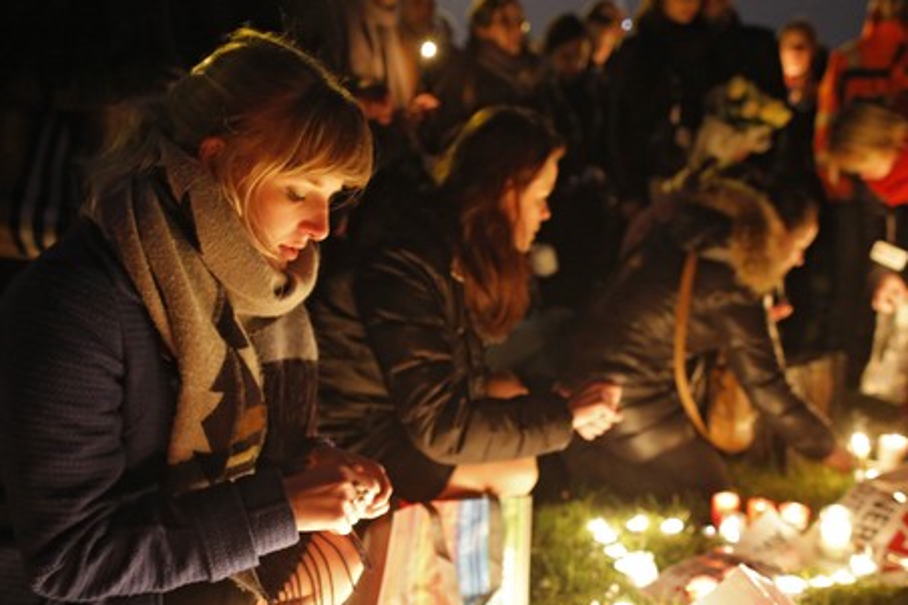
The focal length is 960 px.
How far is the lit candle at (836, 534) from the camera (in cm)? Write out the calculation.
Endpoints: (834, 504), (834, 557)
Physical span: about 17.9 cm
Apparent span = 557 - 504 = 53 px
Distance from the camera = focal length * physical span / apparent span = 960 * 17.9 / 53 = 324.2 cm
